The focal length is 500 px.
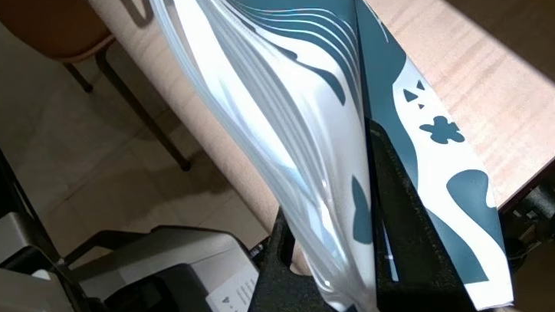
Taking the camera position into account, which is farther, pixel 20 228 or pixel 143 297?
pixel 143 297

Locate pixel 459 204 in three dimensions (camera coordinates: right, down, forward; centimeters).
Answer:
(4.2, 1.1, 11.2)

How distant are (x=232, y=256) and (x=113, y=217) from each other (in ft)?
1.679

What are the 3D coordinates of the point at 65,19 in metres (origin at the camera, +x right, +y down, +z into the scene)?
(-0.370, -0.240, 0.879)

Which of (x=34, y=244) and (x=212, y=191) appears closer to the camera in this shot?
(x=34, y=244)

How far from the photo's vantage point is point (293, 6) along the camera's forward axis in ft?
0.365

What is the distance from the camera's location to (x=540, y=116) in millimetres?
326

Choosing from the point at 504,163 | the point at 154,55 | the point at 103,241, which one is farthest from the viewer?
the point at 103,241

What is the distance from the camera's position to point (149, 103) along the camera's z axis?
4.345 ft

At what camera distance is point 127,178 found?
1.303 meters

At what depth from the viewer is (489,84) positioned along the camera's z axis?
343 mm

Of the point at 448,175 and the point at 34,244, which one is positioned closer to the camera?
the point at 448,175

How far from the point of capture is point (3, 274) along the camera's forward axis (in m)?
0.495

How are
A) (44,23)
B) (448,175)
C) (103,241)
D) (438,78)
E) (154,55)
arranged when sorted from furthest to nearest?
(103,241) → (44,23) → (154,55) → (438,78) → (448,175)

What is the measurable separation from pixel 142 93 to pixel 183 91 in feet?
3.176

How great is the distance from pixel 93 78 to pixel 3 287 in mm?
1063

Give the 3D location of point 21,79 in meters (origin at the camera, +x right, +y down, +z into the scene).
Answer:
(-0.770, -0.233, 1.524)

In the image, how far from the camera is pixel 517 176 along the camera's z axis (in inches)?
12.41

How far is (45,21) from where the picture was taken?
0.891m

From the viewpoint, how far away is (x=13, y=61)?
5.117 feet

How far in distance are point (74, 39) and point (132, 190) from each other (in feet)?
1.695

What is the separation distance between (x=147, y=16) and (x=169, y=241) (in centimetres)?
56.8

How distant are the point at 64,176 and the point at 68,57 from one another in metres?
0.584
